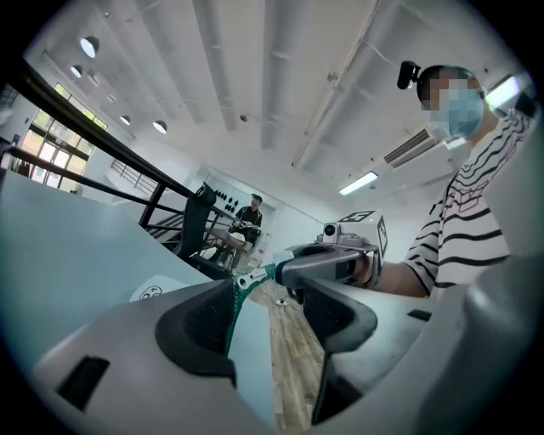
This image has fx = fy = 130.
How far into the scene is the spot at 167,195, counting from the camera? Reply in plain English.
The distance between the lens and the spot at 167,195 is 213 centimeters.
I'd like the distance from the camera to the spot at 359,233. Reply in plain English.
The distance between the lens and the spot at 359,233 is 16 centimeters.
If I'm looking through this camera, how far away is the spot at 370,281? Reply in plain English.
The depth of the spot at 370,281 is 13 centimeters.
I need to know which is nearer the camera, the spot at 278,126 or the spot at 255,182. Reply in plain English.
In this photo, of the spot at 278,126 and the spot at 255,182, the one closer to the camera is the spot at 278,126.
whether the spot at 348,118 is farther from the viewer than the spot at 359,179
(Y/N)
N
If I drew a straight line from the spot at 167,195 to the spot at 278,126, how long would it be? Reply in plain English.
The Euclidean distance from the spot at 167,195 to the spot at 278,126 measures 324 centimeters.
